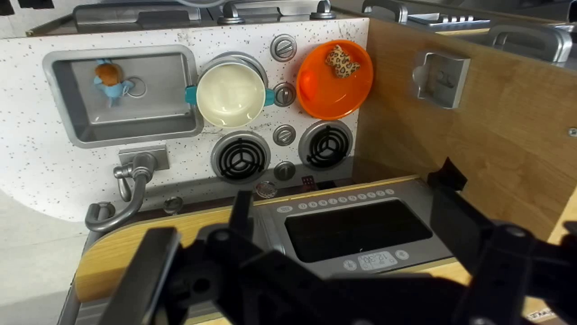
If you stretched a string from the small leopard-print toy seen at column 342, row 62 straight to the toy microwave seen at column 360, row 230, how long would it be (mm)? Roughly is fine.

351 millimetres

If you stretched a string from the grey sink seen at column 157, row 81 straight to the grey faucet seen at column 143, row 168, how long would it be (mm)? Roughly is fine.

181 millimetres

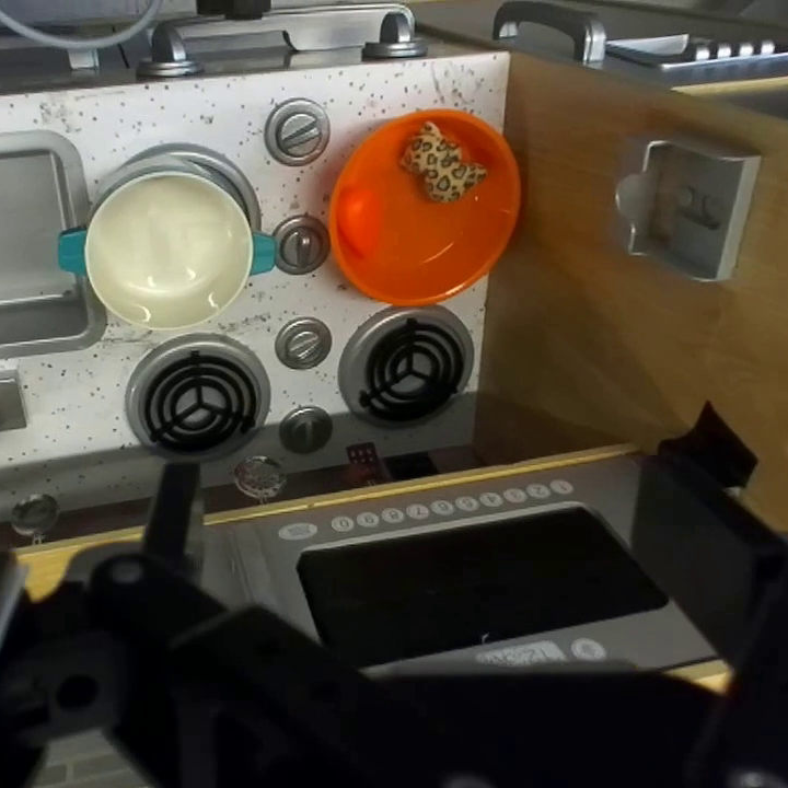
If you stretched a string from the leopard-spotted toy seen at column 440, row 165 straight to the cream pot seen at column 169, row 253, how long would it be (mm)? Roughly is fine.

232 millimetres

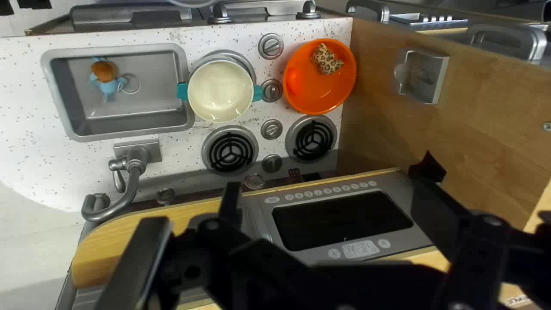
If you stretched a string from the orange bowl seen at column 316, row 93 straight to the blue-and-brown toy seen at column 105, row 78, how long would it be (mm)? Roughly is fine.

438 millimetres

